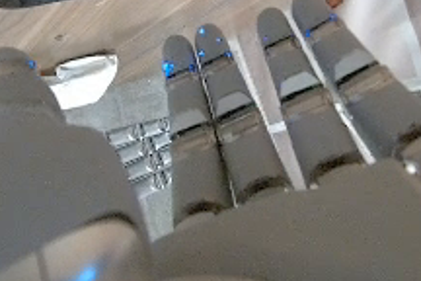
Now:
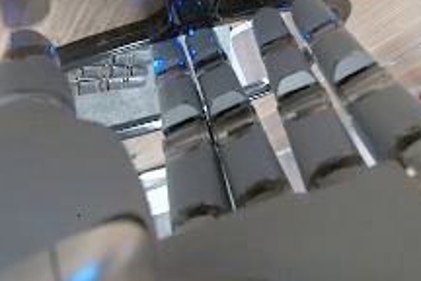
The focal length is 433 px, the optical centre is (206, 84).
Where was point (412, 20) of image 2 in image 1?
out of view
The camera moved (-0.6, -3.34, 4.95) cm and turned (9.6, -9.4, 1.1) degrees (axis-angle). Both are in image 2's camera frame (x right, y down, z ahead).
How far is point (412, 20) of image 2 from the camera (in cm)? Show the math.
Same point in image 1: out of view, so can't triangulate
Depth by eye ≈ 32.1 cm
